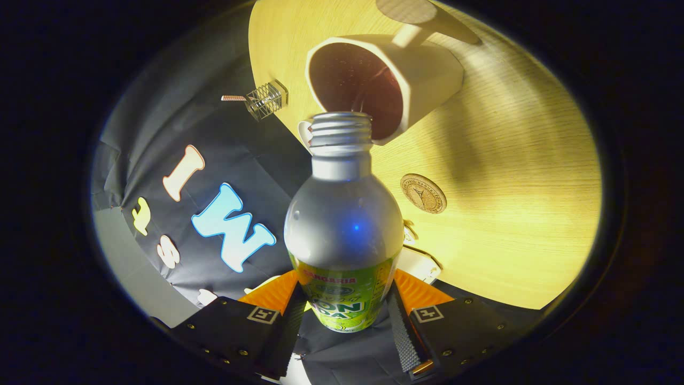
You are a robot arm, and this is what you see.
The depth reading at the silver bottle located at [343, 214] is 2.9 in.
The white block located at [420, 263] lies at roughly 17.2 in from the camera.
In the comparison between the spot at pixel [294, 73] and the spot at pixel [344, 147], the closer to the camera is the spot at pixel [344, 147].
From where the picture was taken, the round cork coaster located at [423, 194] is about 12.9 in away.
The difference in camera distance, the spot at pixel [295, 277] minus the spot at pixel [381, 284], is 1.2 in.
